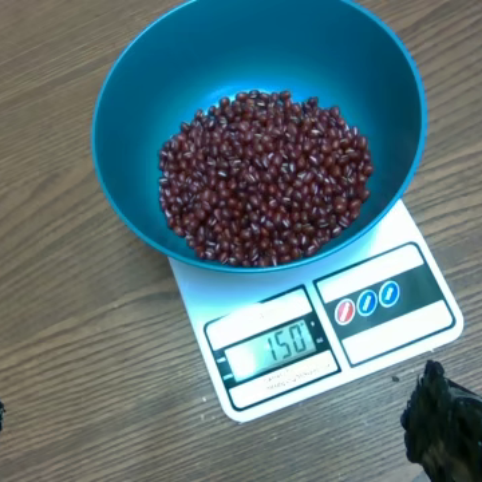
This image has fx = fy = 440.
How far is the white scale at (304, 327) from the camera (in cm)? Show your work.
True span ≈ 15.2 cm
Edges: (198, 344), (432, 258)
Span in the image = √((432 - 198)² + (344 - 258)²) = 249 px
Distance = focal length × true span / span in the image = 440 × 15.2 / 249 = 26.9 cm
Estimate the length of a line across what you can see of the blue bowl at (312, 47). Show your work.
True span ≈ 16.5 cm
Edges: (91, 136), (425, 136)
Span in the image = 425 - 91 = 334 px
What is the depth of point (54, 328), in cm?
30.6
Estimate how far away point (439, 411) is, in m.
0.087
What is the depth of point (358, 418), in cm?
26.0
